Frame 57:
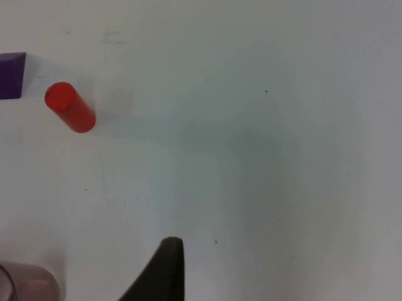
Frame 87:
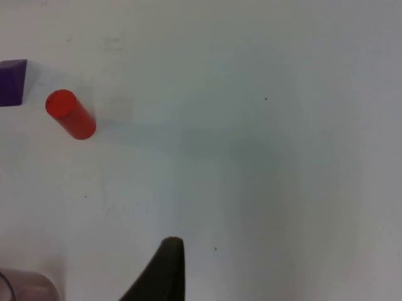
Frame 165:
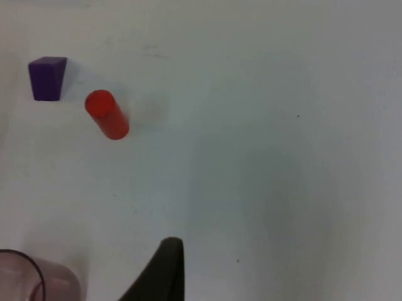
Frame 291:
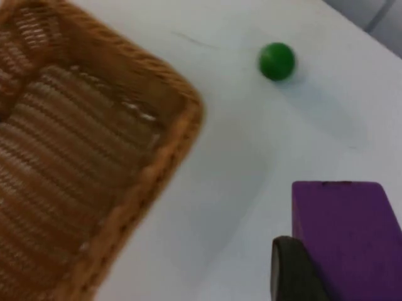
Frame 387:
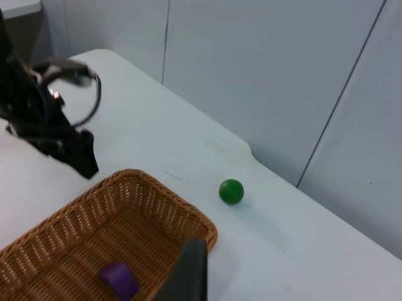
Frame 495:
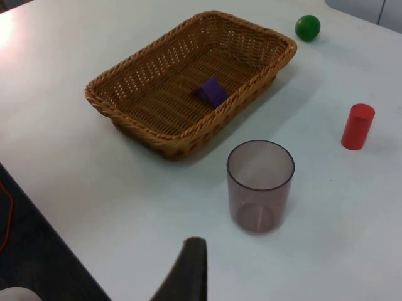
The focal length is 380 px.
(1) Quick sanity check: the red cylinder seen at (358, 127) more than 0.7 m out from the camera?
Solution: No
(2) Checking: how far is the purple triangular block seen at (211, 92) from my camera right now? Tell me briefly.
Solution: About 0.58 m.
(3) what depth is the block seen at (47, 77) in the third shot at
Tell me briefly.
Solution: Roughly 0.43 m from the viewpoint.
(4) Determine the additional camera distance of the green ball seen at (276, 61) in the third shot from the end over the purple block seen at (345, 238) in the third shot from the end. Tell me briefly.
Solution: That's about 0.33 m.
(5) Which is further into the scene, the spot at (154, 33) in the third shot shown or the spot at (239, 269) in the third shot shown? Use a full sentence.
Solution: The spot at (154, 33) in the third shot shown is the farther one.
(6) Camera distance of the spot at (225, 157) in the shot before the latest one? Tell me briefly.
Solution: Roughly 0.78 m.
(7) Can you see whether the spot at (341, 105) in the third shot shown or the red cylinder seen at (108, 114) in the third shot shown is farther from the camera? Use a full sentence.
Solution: The more distant is the spot at (341, 105) in the third shot shown.
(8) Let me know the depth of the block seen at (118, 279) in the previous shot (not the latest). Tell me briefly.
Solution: 0.51 m or so.
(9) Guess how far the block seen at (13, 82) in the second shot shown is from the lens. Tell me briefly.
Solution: That's 0.41 m.
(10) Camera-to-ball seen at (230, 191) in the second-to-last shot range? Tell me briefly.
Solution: I'd say 0.67 m.
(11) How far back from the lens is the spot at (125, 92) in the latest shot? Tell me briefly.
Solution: I'd estimate 0.60 m.
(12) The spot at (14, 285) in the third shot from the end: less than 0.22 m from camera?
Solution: No
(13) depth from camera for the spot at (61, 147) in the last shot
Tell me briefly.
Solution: 0.55 m.
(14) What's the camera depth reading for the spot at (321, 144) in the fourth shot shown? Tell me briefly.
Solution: It's about 0.45 m away.
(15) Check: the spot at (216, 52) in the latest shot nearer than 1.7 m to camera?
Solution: Yes
